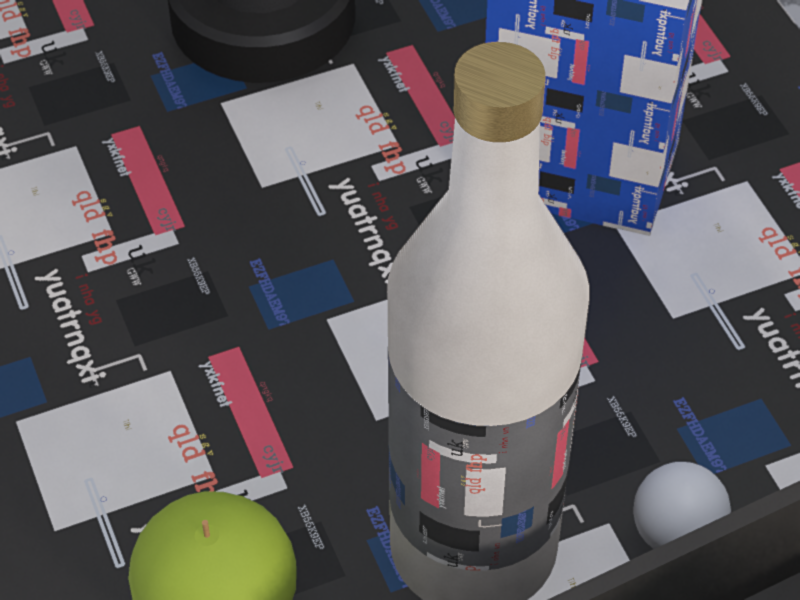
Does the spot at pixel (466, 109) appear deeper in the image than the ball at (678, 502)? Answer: Nope
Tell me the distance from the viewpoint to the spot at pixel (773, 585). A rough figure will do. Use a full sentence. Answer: Seen from the camera, the spot at pixel (773, 585) lies at a depth of 86 cm.
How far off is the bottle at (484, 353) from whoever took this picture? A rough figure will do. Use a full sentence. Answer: The depth of the bottle at (484, 353) is 70 cm.
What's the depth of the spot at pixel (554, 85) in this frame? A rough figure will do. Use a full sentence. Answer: From the viewpoint of this photo, the spot at pixel (554, 85) is 92 cm away.
